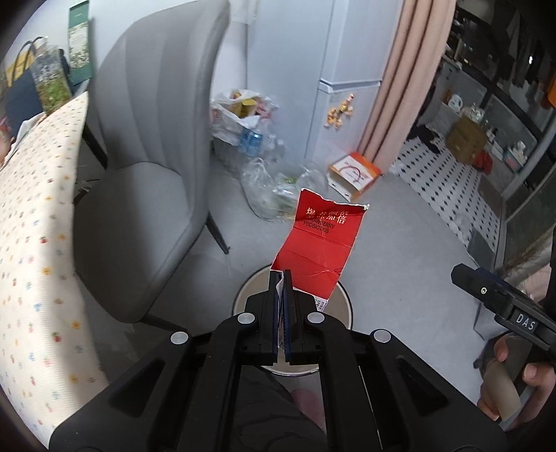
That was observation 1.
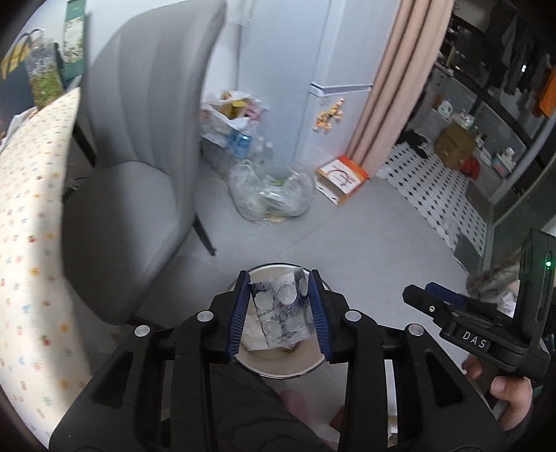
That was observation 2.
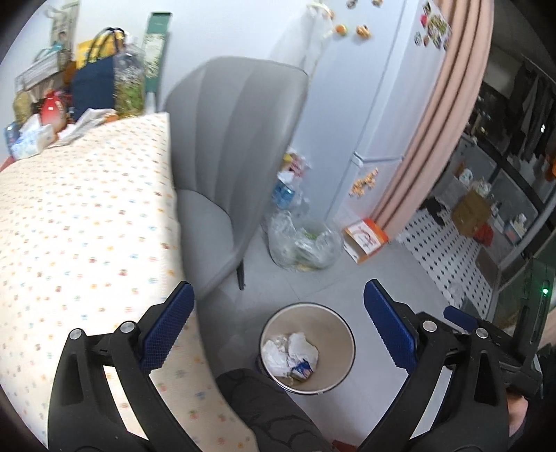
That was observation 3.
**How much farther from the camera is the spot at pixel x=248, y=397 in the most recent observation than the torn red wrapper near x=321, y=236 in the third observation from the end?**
127 mm

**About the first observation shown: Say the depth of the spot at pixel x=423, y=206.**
roughly 1150 mm

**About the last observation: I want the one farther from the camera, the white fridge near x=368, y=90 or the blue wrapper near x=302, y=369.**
the white fridge

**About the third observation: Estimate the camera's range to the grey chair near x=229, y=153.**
roughly 577 mm

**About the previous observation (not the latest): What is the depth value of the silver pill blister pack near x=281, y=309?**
roughly 117 mm

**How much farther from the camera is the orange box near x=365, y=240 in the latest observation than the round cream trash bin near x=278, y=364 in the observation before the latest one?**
751 mm

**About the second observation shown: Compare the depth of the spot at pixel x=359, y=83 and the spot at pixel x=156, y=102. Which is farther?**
the spot at pixel x=359, y=83

